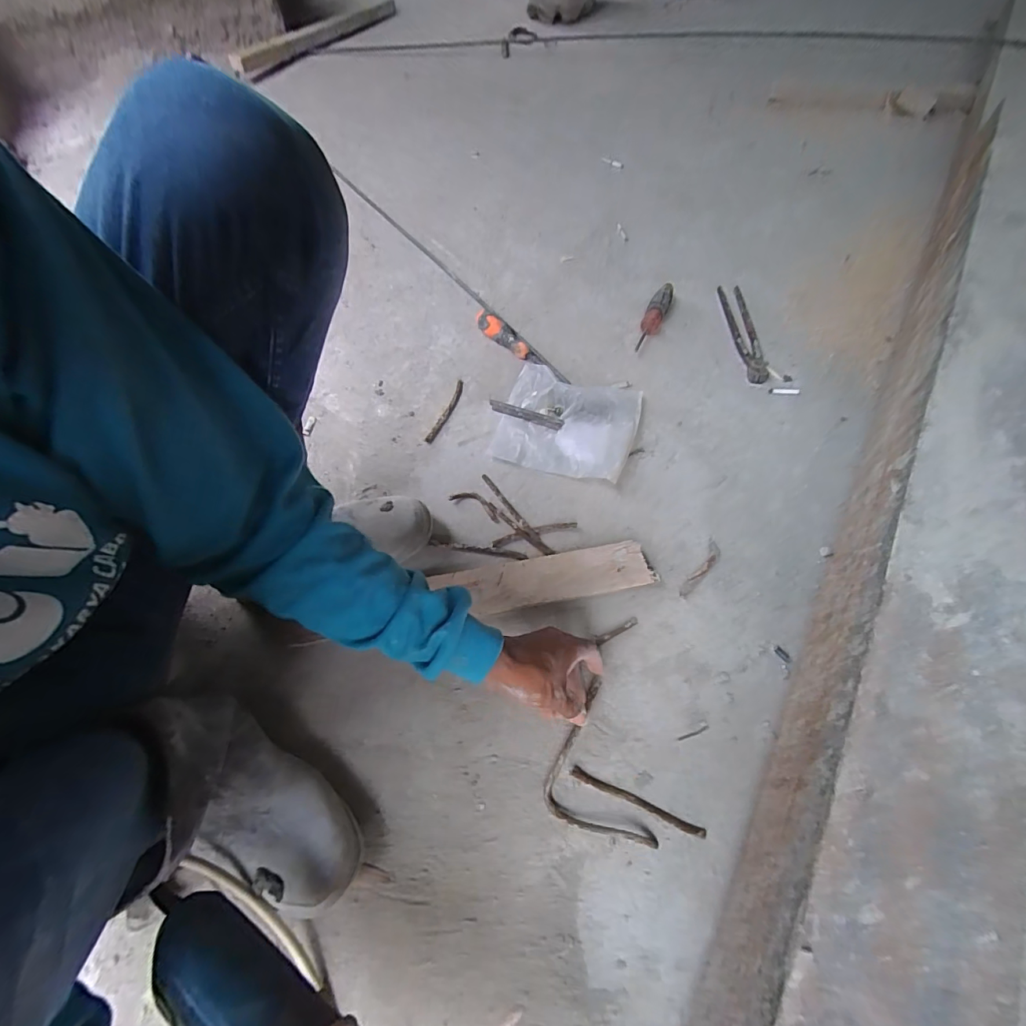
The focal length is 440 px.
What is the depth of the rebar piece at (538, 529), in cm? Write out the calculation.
Edges: (491, 542), (577, 522)
True size ≈ 11.7 cm
Size in the image = √((577 - 491)² + (542 - 522)²) = 88 px
Depth = focal length × true size / size in the image = 440 × 11.7 / 88 = 58.5 cm
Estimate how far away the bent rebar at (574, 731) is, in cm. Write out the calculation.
Edges: (627, 620), (651, 848)
True size ≈ 24.7 cm
Size in the image = √((651 - 627)² + (848 - 620)²) = 229 px
Depth = focal length × true size / size in the image = 440 × 24.7 / 229 = 47.5 cm
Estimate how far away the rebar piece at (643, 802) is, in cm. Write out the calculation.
Edges: (570, 769), (705, 837)
True size ≈ 15.3 cm
Size in the image = √((705 - 570)² + (837 - 769)²) = 151 px
Depth = focal length × true size / size in the image = 440 × 15.3 / 151 = 44.6 cm
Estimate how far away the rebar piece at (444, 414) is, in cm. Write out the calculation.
Edges: (463, 381), (427, 444)
True size ≈ 11.2 cm
Size in the image = √((463 - 427)² + (444 - 381)²) = 73 px
Depth = focal length × true size / size in the image = 440 × 11.2 / 73 = 67.5 cm
